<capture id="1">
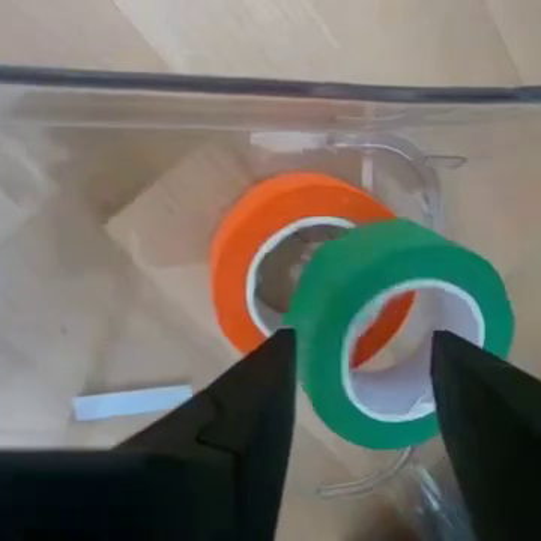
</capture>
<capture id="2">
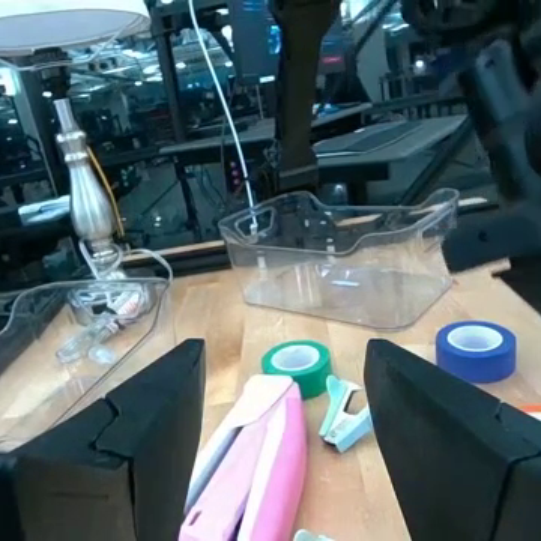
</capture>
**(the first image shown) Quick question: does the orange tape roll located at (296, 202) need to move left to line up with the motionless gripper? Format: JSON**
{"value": false}

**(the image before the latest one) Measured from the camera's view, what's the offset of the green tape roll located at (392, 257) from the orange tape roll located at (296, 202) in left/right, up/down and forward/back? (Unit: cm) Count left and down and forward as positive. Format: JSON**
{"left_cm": -2, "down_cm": 2, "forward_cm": -3}

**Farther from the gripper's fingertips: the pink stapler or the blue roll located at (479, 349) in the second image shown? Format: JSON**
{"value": "blue roll"}

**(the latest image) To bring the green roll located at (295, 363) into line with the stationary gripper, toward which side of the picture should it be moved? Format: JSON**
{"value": "left"}

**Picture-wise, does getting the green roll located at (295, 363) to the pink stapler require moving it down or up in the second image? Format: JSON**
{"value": "down"}

